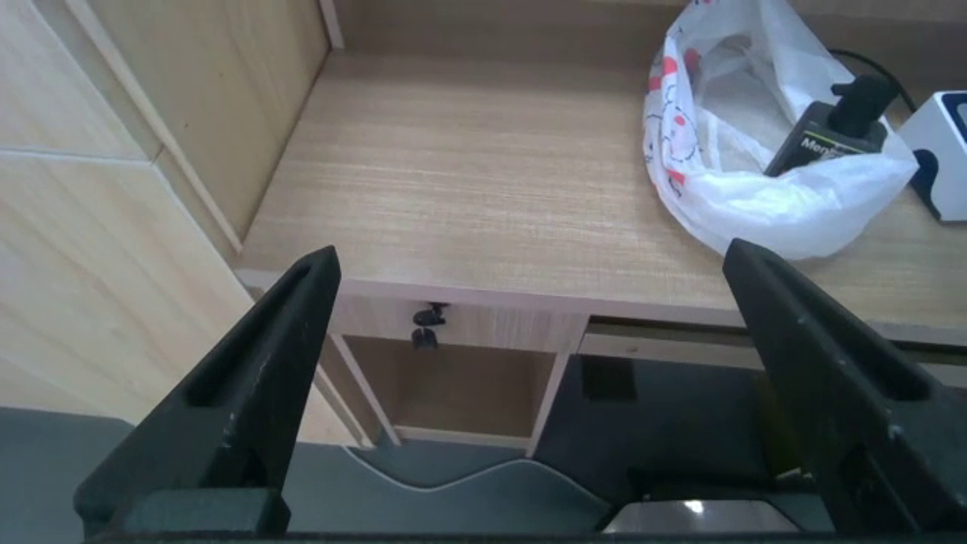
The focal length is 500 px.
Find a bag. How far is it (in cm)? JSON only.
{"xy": [756, 197], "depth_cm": 39.2}
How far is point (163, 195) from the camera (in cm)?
36.2
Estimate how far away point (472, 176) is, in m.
0.484
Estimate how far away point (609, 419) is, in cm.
105.7
